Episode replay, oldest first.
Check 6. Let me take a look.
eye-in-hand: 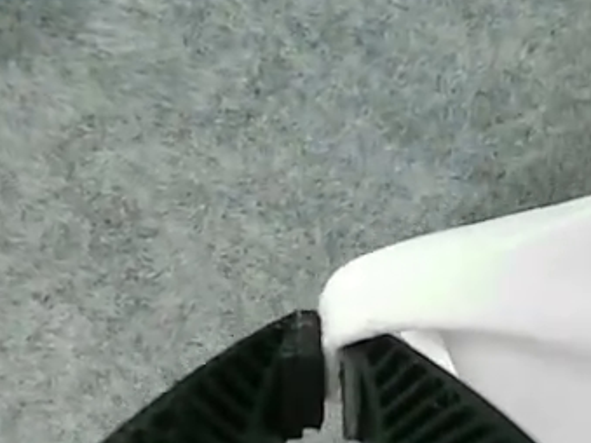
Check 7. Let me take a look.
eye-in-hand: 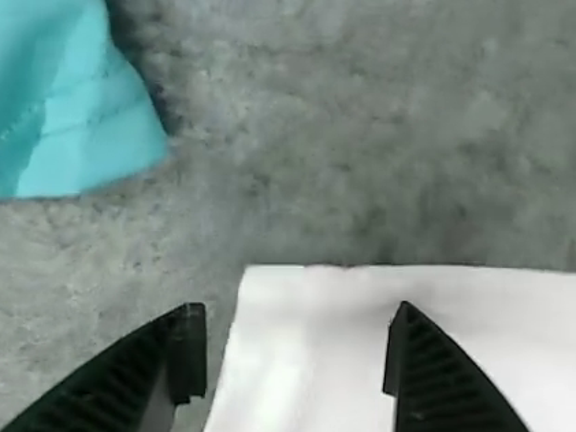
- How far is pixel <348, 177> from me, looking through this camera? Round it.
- The distance from the camera to pixel <348, 177> comes out to 13cm.
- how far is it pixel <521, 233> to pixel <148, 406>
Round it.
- The distance separating pixel <521, 233> and pixel <148, 406> is roughly 8cm.
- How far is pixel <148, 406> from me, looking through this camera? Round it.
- Pixel <148, 406> sits 10cm from the camera.
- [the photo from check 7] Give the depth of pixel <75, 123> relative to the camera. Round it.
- The depth at pixel <75, 123> is 10cm.
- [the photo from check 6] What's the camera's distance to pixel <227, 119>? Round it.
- Along the camera's viewing axis, pixel <227, 119> is 19cm out.
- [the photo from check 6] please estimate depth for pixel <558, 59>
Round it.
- Pixel <558, 59> sits 17cm from the camera.
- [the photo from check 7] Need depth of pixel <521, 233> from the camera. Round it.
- Pixel <521, 233> sits 13cm from the camera.
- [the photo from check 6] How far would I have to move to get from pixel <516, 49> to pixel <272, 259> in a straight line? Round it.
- Measured point to point, pixel <516, 49> and pixel <272, 259> are 7cm apart.
